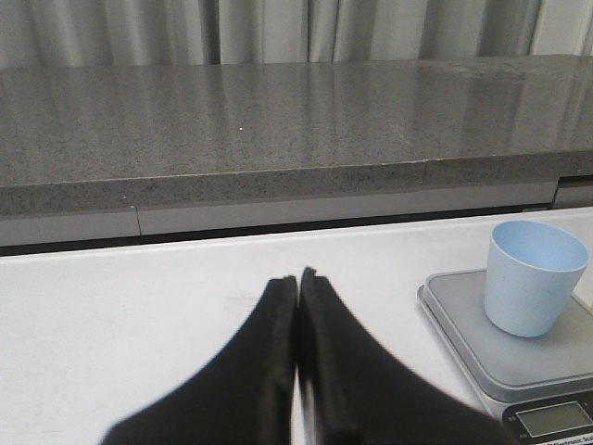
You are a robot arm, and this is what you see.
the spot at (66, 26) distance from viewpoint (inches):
39.2
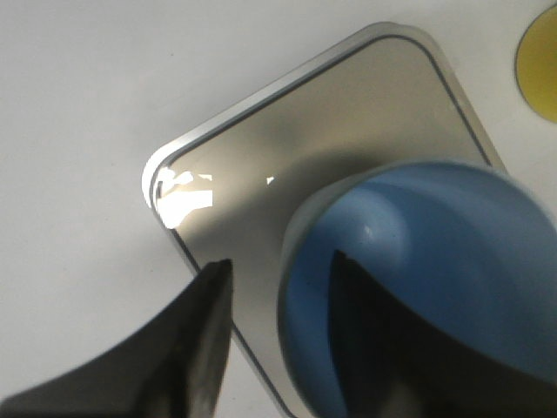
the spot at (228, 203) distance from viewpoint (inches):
6.9
